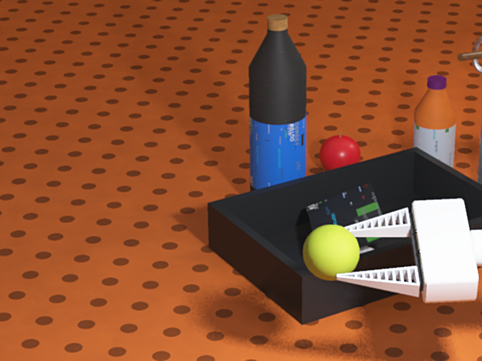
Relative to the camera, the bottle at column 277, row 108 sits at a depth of 2.14 meters.
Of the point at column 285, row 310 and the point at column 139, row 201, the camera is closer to the point at column 285, row 310.
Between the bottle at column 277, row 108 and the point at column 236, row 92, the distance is 0.55 meters.
